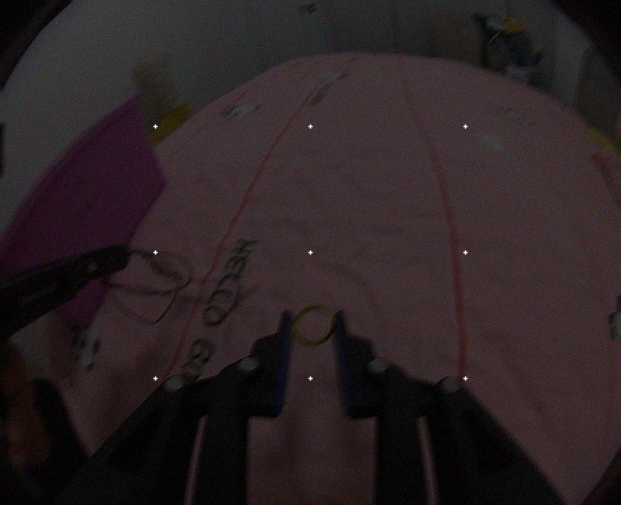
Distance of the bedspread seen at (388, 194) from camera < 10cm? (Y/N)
N

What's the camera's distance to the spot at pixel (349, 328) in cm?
18.1cm

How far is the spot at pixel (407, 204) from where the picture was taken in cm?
24.2cm

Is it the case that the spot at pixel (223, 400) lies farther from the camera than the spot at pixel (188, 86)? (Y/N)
N

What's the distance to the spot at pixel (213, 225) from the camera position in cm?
27.3cm

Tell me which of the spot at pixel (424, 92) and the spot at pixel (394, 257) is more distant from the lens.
The spot at pixel (424, 92)

